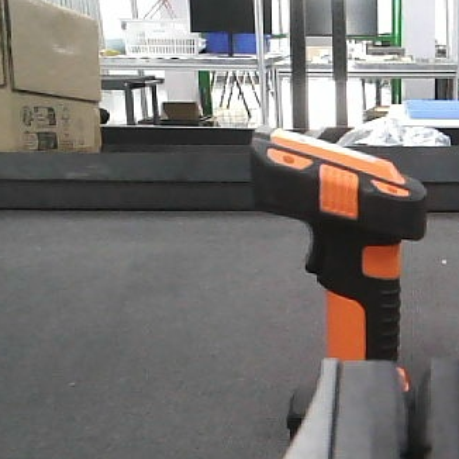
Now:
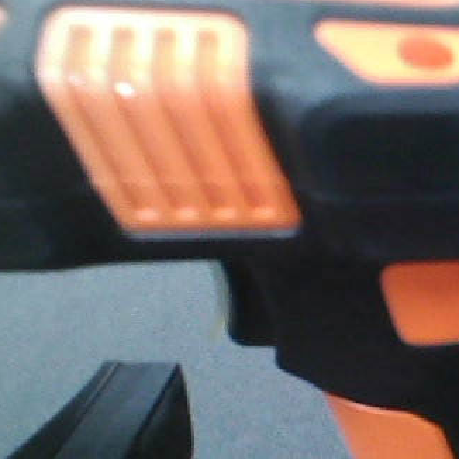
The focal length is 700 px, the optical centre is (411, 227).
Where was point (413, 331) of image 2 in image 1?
[366, 270]
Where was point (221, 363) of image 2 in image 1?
[232, 352]
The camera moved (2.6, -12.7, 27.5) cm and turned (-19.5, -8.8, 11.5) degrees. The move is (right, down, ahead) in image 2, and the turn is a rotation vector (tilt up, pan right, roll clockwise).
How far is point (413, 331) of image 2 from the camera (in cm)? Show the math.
Match in image 1: (366, 270)
Lens distortion: small
With the camera's turn undone = (366, 270) rotated by (19.5, 8.8, -11.5) degrees = (459, 25)
Disparity in y = 25 - 331 = -306 px
Pixels from centre = 25 - 227 = -202 px
Depth = (focal length * move down - pixels from centre * move ahead) / disparity = (700 * (-12.7) - (-202) * 27.5) / (-306) = (-8890 - (-5555)) / (-306) = -3335 / (-306) = 10.9 cm
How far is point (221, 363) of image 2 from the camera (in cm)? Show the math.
Match in image 1: (232, 352)
Lens distortion: small
With the camera's turn undone = (232, 352) rotated by (19.5, 8.8, -11.5) degrees = (348, 134)
Disparity in y = 134 - 363 = -229 px
Pixels from centre = 134 - 227 = -93 px
Depth = (focal length * move down - pixels from centre * move ahead) / disparity = (700 * (-12.7) - (-93) * 27.5) / (-229) = (-8890 - (-2557.5)) / (-229) = -6332.5 / (-229) = 27.7 cm
